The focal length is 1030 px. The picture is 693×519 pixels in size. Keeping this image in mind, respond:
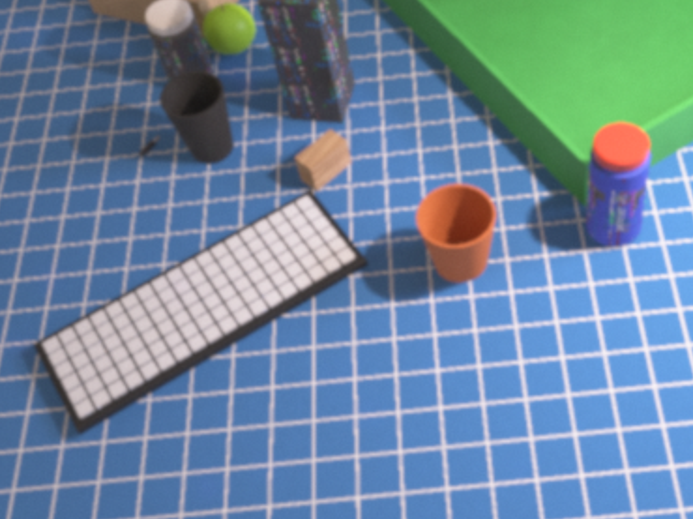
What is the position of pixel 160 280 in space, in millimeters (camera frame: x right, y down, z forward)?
(-210, 23, 1195)

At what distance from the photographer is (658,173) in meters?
1.194

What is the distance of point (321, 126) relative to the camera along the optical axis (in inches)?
51.90

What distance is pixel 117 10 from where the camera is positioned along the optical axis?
1.482 metres

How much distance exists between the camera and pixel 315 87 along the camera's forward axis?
1.270 m

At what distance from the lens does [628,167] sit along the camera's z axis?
1031mm

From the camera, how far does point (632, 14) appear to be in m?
1.348

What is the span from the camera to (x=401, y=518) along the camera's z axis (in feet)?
3.294

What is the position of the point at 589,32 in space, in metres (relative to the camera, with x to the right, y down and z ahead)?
(0.321, -0.301, 1.340)

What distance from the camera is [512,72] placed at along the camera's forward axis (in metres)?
1.319

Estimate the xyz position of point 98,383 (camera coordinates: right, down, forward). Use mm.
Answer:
(-263, 131, 1128)

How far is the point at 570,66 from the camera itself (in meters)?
1.310
